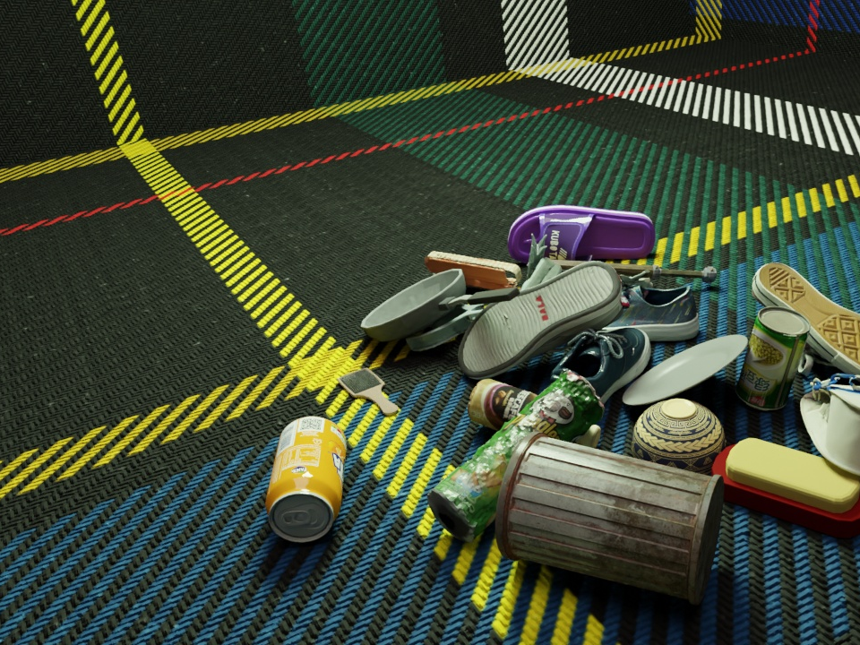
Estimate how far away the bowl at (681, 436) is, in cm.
97.9
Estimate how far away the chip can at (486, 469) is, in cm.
91.5
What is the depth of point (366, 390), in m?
1.140
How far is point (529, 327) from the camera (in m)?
1.123
